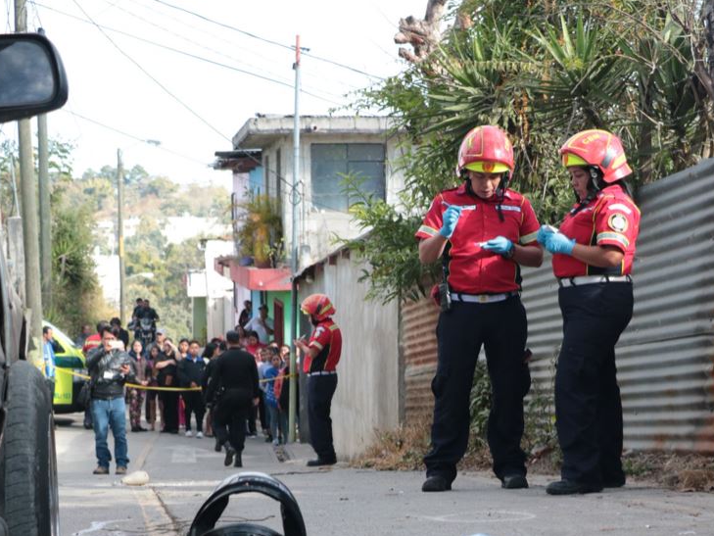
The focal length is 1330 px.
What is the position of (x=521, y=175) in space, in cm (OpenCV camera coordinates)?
(131, -73, 1060)

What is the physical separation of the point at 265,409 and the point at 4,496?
78.9ft

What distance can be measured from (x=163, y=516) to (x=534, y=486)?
2247 millimetres

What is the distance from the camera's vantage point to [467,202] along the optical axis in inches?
302

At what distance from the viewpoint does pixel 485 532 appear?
5.63 m

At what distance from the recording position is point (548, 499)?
22.7 feet

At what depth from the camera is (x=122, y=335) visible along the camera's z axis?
3197 centimetres

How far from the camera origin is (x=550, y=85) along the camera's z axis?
9797 mm

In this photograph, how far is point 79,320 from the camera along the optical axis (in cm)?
4583

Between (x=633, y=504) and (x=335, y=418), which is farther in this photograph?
(x=335, y=418)

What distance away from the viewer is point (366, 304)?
18266mm

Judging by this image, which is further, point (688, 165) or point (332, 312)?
point (332, 312)

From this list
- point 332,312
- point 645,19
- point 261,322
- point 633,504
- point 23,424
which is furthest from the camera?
point 261,322

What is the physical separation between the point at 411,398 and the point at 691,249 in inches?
281

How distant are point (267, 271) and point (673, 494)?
94.8 feet

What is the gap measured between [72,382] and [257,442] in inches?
153

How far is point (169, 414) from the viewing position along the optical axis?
27.0m

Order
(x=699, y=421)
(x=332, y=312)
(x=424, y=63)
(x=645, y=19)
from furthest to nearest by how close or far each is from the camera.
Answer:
(x=332, y=312)
(x=424, y=63)
(x=645, y=19)
(x=699, y=421)

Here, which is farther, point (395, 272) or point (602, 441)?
point (395, 272)

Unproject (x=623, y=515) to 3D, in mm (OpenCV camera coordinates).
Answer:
(1206, 1122, 6017)

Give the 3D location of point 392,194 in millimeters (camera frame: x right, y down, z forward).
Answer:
(964, -2009, 36318)

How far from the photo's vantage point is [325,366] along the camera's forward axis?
53.2ft

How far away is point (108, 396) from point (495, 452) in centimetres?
863
